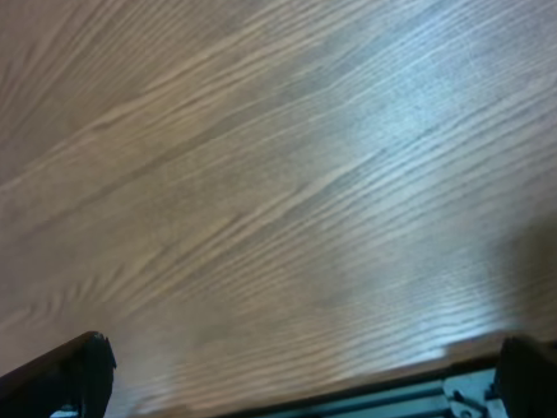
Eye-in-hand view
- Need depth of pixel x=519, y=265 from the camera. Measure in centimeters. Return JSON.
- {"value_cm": 32.6}
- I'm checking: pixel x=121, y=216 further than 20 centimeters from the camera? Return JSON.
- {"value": true}
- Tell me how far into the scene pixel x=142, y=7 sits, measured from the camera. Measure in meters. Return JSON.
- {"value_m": 0.434}
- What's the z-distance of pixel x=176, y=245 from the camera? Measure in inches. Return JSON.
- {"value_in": 18.4}
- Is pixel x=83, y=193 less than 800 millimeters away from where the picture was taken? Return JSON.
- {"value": true}
